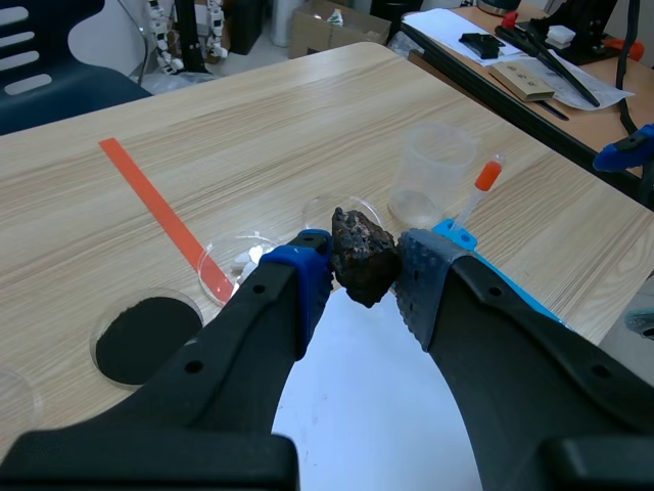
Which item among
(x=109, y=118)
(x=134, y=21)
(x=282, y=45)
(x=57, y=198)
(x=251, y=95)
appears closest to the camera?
(x=57, y=198)

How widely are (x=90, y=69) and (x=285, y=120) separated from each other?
0.91 m

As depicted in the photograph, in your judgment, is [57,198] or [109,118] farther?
[109,118]

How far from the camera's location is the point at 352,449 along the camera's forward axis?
0.30 metres

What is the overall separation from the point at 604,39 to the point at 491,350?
1.34 meters

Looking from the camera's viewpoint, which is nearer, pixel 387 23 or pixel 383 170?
pixel 383 170

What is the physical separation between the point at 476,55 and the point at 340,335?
848 mm

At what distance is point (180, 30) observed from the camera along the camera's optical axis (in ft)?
5.95

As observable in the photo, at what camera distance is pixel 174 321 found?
34.5cm

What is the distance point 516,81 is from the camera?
843 millimetres

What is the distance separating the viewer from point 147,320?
0.34m

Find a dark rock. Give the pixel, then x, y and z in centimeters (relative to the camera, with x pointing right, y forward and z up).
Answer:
[358, 247], at (0.9, 13.5, 0.2)

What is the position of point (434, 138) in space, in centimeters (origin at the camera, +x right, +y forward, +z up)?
(11.7, 45.1, 12.8)

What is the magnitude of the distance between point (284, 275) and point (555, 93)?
0.96 m

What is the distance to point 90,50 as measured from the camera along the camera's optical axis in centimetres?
157.6

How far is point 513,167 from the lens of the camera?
22.64 inches

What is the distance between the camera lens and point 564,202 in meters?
0.54

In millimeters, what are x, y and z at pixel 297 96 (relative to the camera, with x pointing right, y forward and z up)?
(-50, 612, 238)
